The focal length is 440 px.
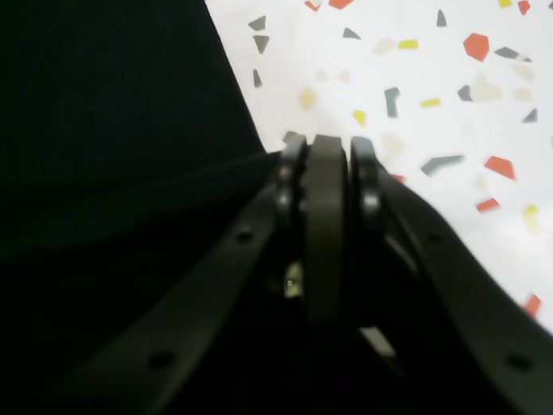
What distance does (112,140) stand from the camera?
19.0cm

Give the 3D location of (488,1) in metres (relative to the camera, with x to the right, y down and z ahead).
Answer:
(0.101, -0.099, 0.195)

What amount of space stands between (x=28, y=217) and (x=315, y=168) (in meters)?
0.13

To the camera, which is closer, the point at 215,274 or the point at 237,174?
the point at 215,274

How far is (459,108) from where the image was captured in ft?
0.60

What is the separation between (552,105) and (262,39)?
13.4 cm

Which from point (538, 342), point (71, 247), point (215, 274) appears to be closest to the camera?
point (538, 342)

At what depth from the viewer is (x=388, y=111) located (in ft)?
0.61

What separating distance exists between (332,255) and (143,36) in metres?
0.15

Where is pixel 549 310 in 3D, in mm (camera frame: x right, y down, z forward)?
(108, 41, 158)

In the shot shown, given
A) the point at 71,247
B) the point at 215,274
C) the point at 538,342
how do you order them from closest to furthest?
the point at 538,342 < the point at 215,274 < the point at 71,247

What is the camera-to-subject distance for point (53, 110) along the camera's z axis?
19.4 centimetres

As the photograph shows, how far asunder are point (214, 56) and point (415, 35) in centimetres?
9.2

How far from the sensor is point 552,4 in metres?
0.19

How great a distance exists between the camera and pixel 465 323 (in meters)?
0.06

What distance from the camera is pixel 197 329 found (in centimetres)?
6.5

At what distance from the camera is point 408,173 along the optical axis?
177 mm

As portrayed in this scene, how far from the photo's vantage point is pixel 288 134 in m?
0.19

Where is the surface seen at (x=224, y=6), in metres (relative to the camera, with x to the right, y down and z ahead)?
(-0.023, -0.092, 0.205)

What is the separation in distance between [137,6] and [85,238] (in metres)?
0.11

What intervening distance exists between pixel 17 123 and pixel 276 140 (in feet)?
0.34

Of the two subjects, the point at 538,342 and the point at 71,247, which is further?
the point at 71,247

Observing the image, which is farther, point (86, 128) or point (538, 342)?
point (86, 128)
